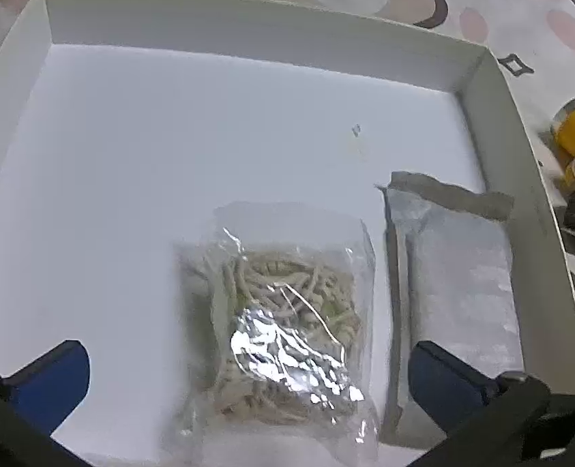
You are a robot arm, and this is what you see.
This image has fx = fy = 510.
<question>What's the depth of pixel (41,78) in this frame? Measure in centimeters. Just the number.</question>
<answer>29.8</answer>
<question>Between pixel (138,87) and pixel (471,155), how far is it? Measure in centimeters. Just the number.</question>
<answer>22.7</answer>
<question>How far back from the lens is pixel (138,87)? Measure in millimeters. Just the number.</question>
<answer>308</answer>
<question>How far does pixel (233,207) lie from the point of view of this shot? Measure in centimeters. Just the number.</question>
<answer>24.1</answer>
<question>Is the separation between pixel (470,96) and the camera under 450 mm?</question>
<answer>yep</answer>
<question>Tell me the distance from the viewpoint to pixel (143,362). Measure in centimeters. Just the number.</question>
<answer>22.5</answer>
